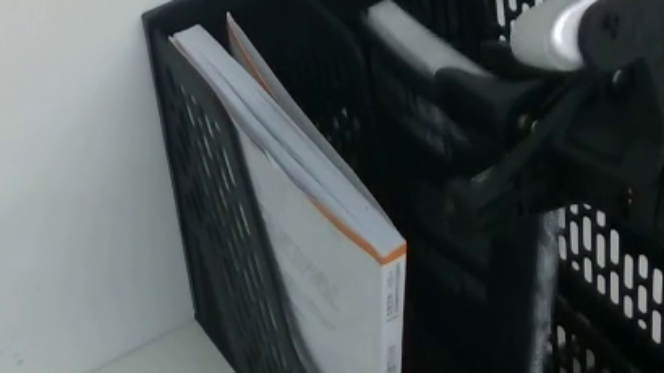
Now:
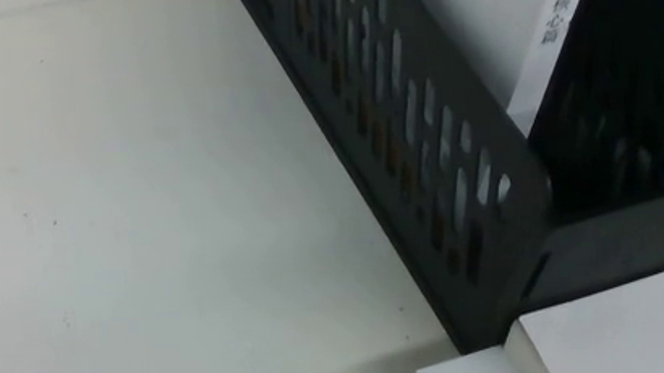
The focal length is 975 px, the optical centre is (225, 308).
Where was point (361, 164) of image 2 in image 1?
out of view
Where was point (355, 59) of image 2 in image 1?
out of view
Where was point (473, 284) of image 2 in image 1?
out of view
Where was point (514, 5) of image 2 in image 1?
out of view
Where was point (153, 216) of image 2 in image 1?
out of view
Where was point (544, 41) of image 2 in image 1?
out of view
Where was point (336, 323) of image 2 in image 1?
out of view
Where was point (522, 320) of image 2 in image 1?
out of view
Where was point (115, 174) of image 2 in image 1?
out of view
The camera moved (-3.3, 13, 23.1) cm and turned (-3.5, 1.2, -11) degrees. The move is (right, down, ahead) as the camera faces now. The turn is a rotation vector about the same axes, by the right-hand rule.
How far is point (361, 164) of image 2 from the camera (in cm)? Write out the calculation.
Match in image 1: out of view, so can't triangulate
Depth ≈ 41.7 cm
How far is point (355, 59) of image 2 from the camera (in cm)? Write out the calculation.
Match in image 1: out of view, so can't triangulate
Depth ≈ 39.4 cm
